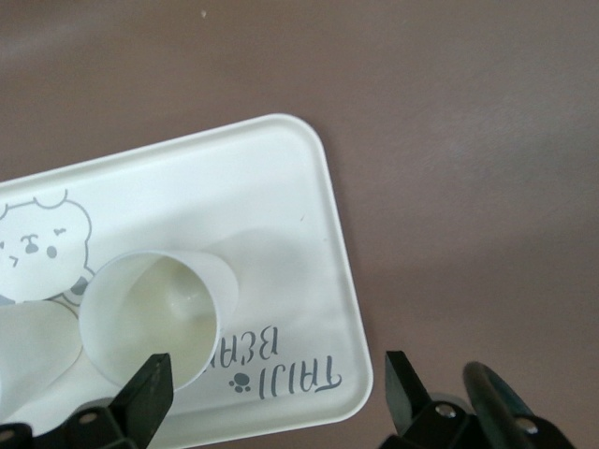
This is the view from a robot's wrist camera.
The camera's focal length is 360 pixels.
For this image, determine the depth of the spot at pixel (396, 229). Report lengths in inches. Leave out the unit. 10.3
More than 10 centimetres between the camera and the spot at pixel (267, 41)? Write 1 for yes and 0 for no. 1
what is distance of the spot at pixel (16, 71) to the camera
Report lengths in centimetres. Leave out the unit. 27.5
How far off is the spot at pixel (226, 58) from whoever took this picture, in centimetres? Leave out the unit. 26.5
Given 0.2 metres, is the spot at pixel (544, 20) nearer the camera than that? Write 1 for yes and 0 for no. 0
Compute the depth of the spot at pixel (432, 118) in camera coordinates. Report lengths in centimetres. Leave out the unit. 25.6
